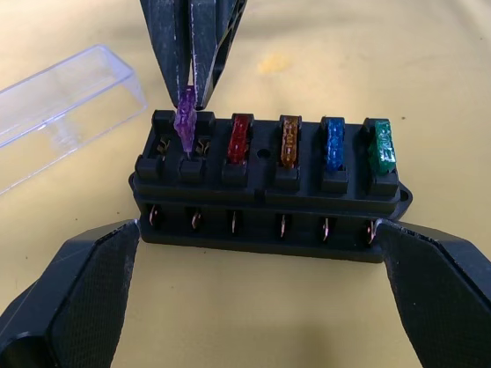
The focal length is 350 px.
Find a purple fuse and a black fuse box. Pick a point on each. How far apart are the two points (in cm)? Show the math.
Purple fuse: at (185, 121), depth ≈ 11.4 cm
Black fuse box: at (199, 200), depth ≈ 12.5 cm
Difference across the image ≈ 2.6 cm
Depth difference = 12.5 - 11.4 = 1.1 cm
Distance = √(difference across the image² + depth difference²) = √(2.6² + 1.1²) = 2.8 cm
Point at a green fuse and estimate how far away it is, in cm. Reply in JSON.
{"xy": [382, 151], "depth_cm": 11.5}
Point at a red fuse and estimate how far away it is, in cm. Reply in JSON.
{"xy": [238, 143], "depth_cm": 12.2}
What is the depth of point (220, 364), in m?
0.112
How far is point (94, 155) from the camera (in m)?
0.169
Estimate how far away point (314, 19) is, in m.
0.226
